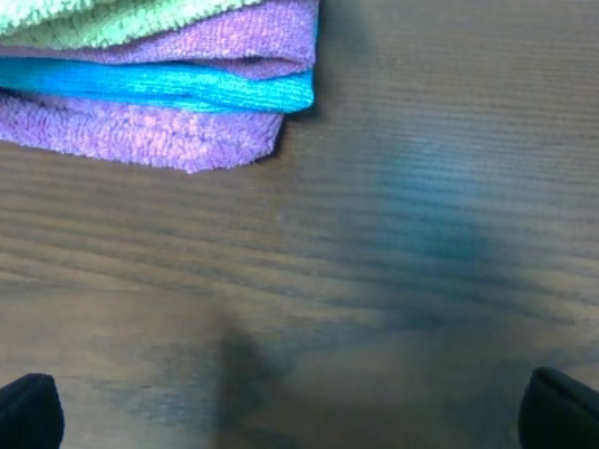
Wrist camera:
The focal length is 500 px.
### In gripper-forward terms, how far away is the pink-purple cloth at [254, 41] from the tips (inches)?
4 in.

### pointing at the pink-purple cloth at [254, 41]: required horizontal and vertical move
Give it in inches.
Roughly 0 in left and 2 in up.

